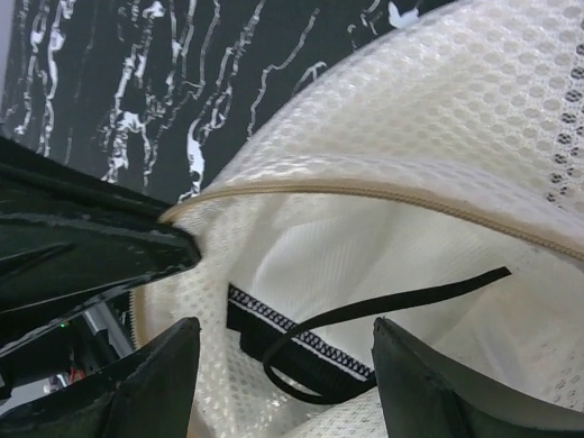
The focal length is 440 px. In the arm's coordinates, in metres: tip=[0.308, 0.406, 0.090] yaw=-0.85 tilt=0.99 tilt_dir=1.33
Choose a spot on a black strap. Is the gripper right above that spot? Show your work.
Black strap: at (404, 300)
Spot straight below the gripper: (313, 317)
Offset right in the picture ≈ 0.024 m
Offset up in the picture ≈ 0.007 m
Picture right, in the arm's axes = (cos(yaw), sin(yaw)) = (cos(-0.85), sin(-0.85)) = (0.660, -0.751)
Picture up, in the arm's axes = (-sin(yaw), cos(yaw)) = (0.751, 0.660)
Move = offset right * picture right + offset up * picture up = 0.024 * (0.660, -0.751) + 0.007 * (0.751, 0.660) = (0.021, -0.013) m
Target = tip + move = (0.308, 0.406) + (0.021, -0.013) = (0.329, 0.393) m
Length of the move = sqrt(0.021^2 + (-0.013)^2) = 0.025 m
Lined up (within 0.02 m)? 0.025 >= 0.02, so no
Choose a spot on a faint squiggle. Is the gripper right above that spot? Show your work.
Faint squiggle: at (270, 67)
Spot straight below the gripper: (313, 317)
Offset right in the picture ≈ -0.070 m
Offset up in the picture ≈ 0.116 m
Picture right, in the arm's axes = (cos(yaw), sin(yaw)) = (cos(-0.85), sin(-0.85)) = (0.660, -0.751)
Picture up, in the arm's axes = (-sin(yaw), cos(yaw)) = (0.751, 0.660)
Move = offset right * picture right + offset up * picture up = -0.070 * (0.660, -0.751) + 0.116 * (0.751, 0.660) = (0.041, 0.129) m
Target = tip + move = (0.308, 0.406) + (0.041, 0.129) = (0.349, 0.535) m
Length of the move = sqrt(0.041^2 + 0.129^2) = 0.135 m
Lined up (within 0.02 m)? 0.135 >= 0.02, so no
